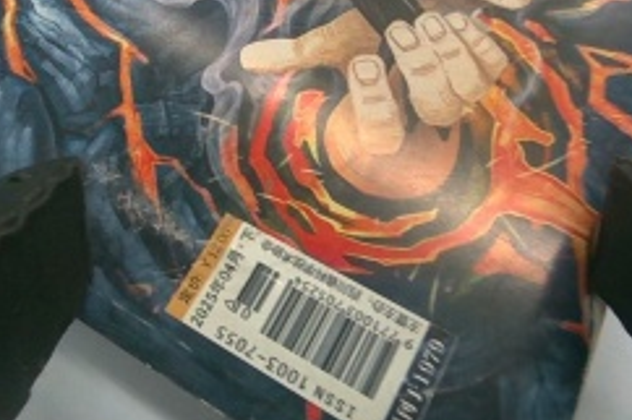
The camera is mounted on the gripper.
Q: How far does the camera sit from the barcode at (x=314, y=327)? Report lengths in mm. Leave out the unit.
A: 86
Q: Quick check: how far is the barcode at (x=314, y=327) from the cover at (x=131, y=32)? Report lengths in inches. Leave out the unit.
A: 2.5
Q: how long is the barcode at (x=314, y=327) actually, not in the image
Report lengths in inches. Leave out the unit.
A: 0.7
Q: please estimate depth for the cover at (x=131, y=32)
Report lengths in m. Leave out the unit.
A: 0.108
